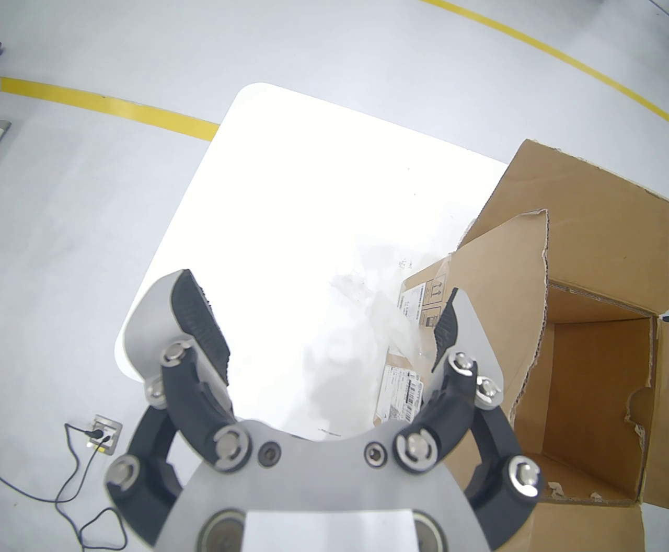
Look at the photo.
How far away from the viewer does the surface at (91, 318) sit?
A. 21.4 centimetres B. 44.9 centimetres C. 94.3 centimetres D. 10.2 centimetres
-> C.
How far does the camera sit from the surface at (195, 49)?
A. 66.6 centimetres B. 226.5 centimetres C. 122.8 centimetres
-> C.
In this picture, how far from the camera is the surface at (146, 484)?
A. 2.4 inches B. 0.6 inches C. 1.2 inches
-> A.
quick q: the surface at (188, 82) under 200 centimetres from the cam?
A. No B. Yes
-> B.
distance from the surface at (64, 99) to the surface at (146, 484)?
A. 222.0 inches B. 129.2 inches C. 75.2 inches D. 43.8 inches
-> C.
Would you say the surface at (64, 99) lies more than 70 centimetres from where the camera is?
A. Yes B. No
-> A.
